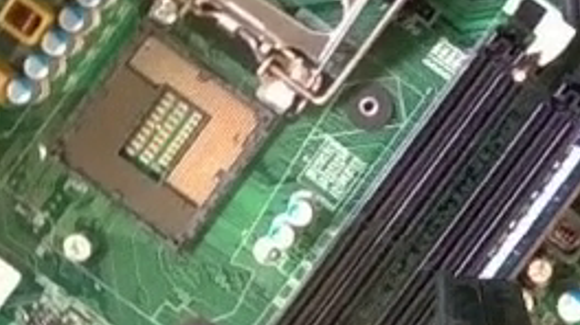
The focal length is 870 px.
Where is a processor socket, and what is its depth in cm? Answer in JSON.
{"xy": [187, 113], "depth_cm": 22.0}
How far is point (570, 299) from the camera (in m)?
0.214
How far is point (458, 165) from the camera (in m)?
0.216
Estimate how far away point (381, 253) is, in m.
0.216
